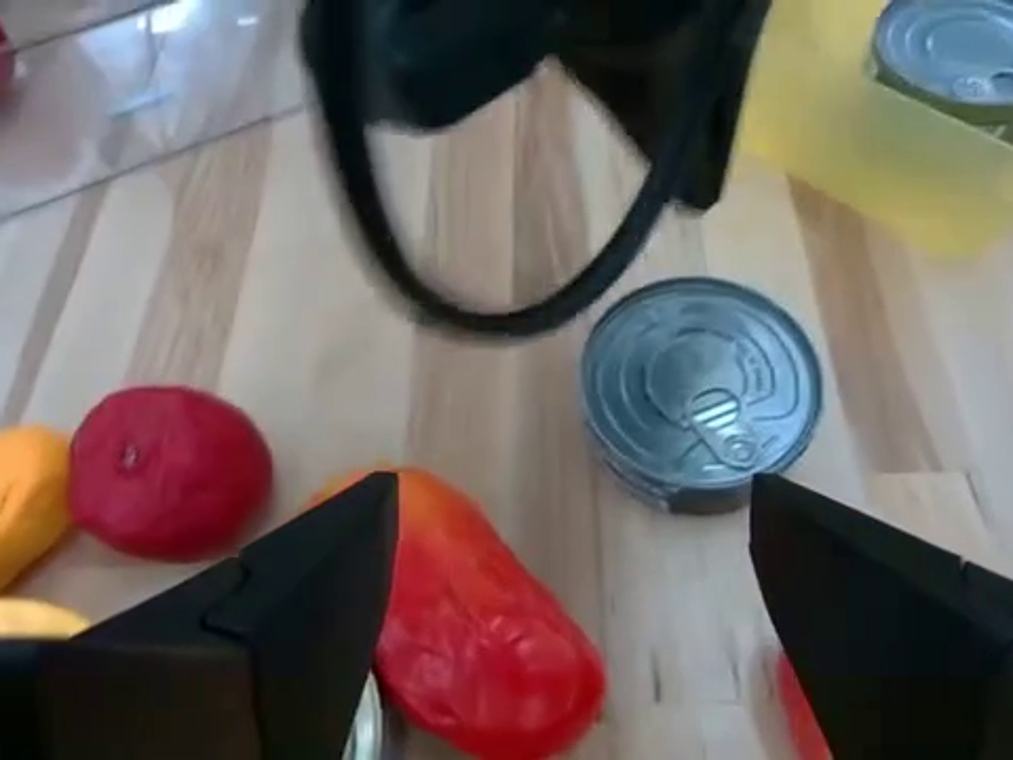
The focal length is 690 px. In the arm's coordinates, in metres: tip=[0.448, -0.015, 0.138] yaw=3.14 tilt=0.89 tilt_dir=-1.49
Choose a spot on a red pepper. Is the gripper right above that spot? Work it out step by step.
Red pepper: pixel (492, 676)
Going straight down, the gripper lands at: (582, 632)
Error right in the image ≈ -0.025 m
Error up in the image ≈ -0.013 m
Image right, in the arm's axes = (cos(yaw), sin(yaw)) = (cos(3.14), sin(3.14)) = (-1.000, 0.002)
Image up, in the arm's axes = (-sin(yaw), cos(yaw)) = (-0.002, -1.000)
Move = error right × image right + error up × image up = -0.025 × (-1.000, 0.002) + (-0.013) × (-0.002, -1.000) = (0.025, 0.013) m
Target = tip + move = (0.448, -0.015) + (0.025, 0.013) = (0.473, -0.002) m
Distance to move = √(0.025² + 0.013²) = 0.028 m
Lined up (within 0.02 m)? 0.028 ≥ 0.02, so no
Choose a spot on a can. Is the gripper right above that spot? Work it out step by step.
Can: pixel (699, 372)
Going straight down, the gripper lands at: (582, 632)
Error right in the image ≈ 0.046 m
Error up in the image ≈ 0.089 m
Image right, in the arm's axes = (cos(yaw), sin(yaw)) = (cos(3.14), sin(3.14)) = (-1.000, 0.002)
Image up, in the arm's axes = (-sin(yaw), cos(yaw)) = (-0.002, -1.000)
Move = error right × image right + error up × image up = 0.046 × (-1.000, 0.002) + 0.089 × (-0.002, -1.000) = (-0.046, -0.089) m
Target = tip + move = (0.448, -0.015) + (-0.046, -0.089) = (0.402, -0.104) m
Distance to move = √((-0.046)² + (-0.089)²) = 0.100 m
Lined up (within 0.02 m)? 0.100 ≥ 0.02, so no
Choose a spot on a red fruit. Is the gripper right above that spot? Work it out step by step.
Red fruit: pixel (174, 471)
Going straight down, the gripper lands at: (582, 632)
Error right in the image ≈ -0.133 m
Error up in the image ≈ 0.051 m
Image right, in the arm's axes = (cos(yaw), sin(yaw)) = (cos(3.14), sin(3.14)) = (-1.000, 0.002)
Image up, in the arm's axes = (-sin(yaw), cos(yaw)) = (-0.002, -1.000)
Move = error right × image right + error up × image up = -0.133 × (-1.000, 0.002) + 0.051 × (-0.002, -1.000) = (0.133, -0.051) m
Target = tip + move = (0.448, -0.015) + (0.133, -0.051) = (0.581, -0.066) m
Distance to move = √(0.133² + (-0.051)²) = 0.142 m
Lined up (within 0.02 m)? 0.142 ≥ 0.02, so no
